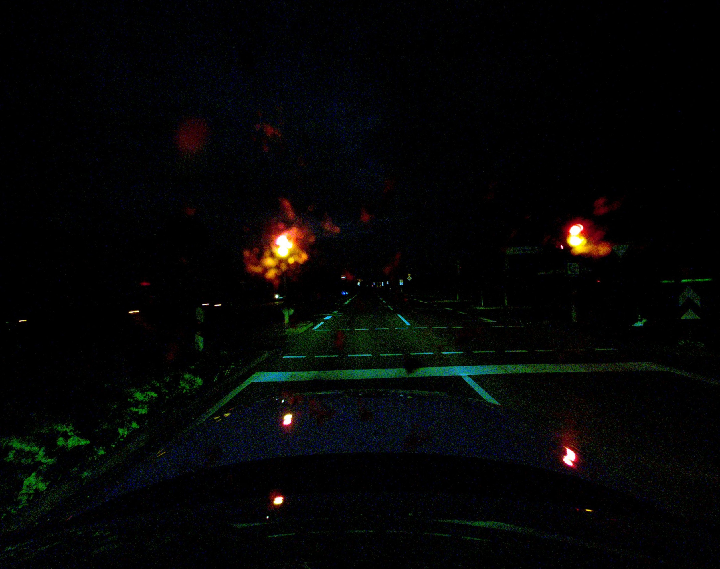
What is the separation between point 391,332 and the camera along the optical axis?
9.09 metres

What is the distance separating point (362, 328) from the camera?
32.9 ft

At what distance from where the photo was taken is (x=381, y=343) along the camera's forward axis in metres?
7.32

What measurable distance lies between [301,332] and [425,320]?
211 inches

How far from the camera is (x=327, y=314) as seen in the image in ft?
51.1

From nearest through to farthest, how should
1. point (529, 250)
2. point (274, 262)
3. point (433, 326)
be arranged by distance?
point (433, 326)
point (274, 262)
point (529, 250)

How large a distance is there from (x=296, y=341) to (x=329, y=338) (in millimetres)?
939

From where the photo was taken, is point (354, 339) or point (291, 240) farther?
point (291, 240)

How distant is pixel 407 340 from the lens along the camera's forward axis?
7765mm

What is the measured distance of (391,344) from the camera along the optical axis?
7.19 meters

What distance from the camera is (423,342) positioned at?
7.28 m

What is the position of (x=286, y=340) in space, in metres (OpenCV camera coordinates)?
(-2.07, 1.57, 7.82)

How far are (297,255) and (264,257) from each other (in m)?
26.7

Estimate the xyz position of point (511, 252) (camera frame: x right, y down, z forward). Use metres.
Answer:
(9.61, -2.01, 17.52)

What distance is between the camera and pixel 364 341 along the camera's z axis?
7533 mm

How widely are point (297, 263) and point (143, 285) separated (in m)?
6.49

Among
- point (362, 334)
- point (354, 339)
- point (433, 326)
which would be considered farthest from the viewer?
point (433, 326)

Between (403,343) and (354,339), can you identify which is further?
(354,339)

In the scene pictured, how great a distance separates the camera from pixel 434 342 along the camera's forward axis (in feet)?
23.8

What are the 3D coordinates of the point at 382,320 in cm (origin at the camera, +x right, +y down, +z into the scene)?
(98, 156, 1222)

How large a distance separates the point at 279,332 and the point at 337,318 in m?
4.63

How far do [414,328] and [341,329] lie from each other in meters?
2.59

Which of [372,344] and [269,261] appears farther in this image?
[269,261]
